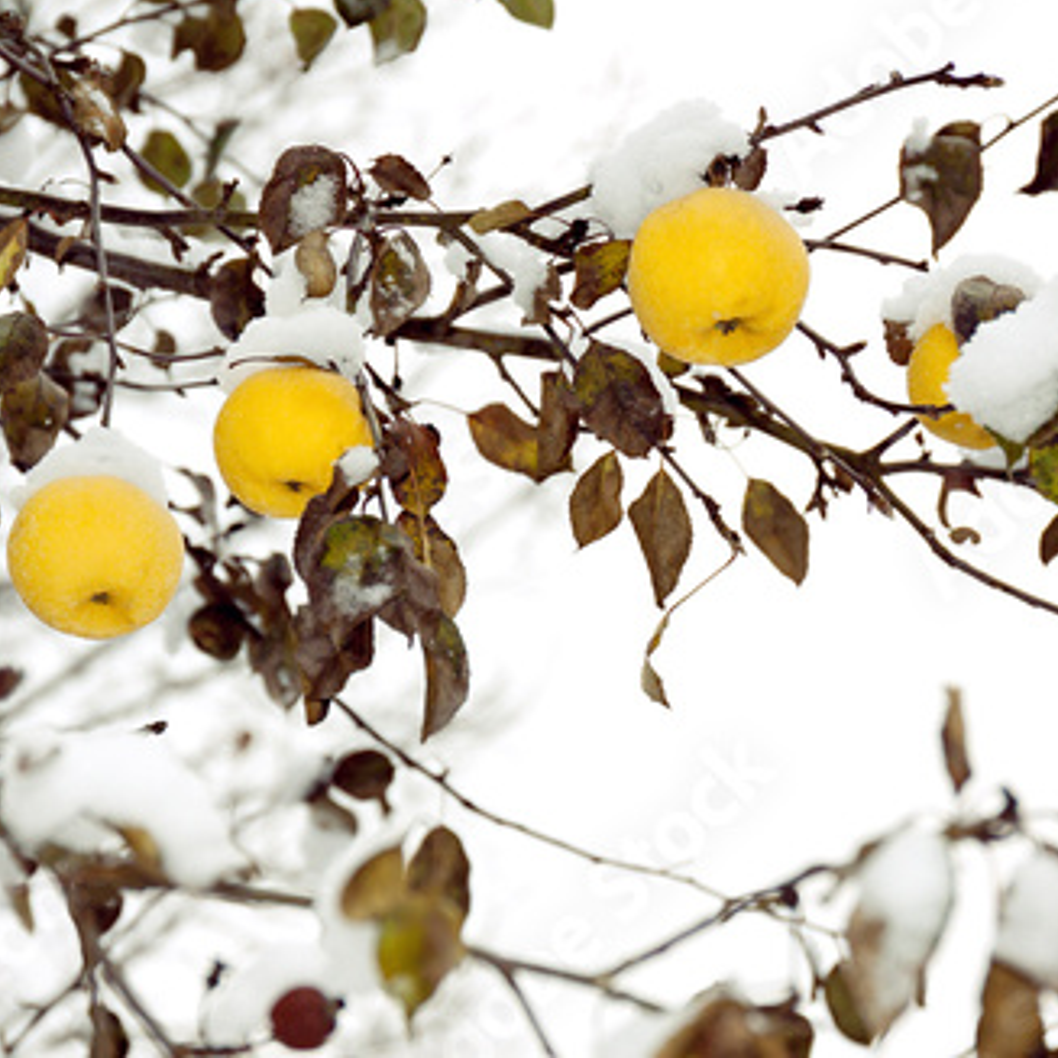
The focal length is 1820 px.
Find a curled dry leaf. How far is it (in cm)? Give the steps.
Position in the image: (661, 532)
Endpoints: (661, 470), (664, 603)
Apparent span = sqrt((664 - 661)^2 + (603 - 470)^2) = 133 px
Physical span: about 5.6 cm
Distance = focal length * physical span / apparent span = 1820 * 5.6 / 133 = 76.6 cm
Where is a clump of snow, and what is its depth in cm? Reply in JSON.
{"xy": [1043, 354], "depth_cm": 63.4}
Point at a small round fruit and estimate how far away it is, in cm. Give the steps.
Position in the image: (716, 276)
Endpoints: (632, 263), (807, 289)
Apparent span = sqrt((807 - 632)^2 + (289 - 263)^2) = 177 px
Physical span: about 6.9 cm
Distance = focal length * physical span / apparent span = 1820 * 6.9 / 177 = 70.9 cm
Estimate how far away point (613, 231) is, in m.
0.755
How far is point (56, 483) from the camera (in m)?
0.761
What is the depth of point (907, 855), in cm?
47.9
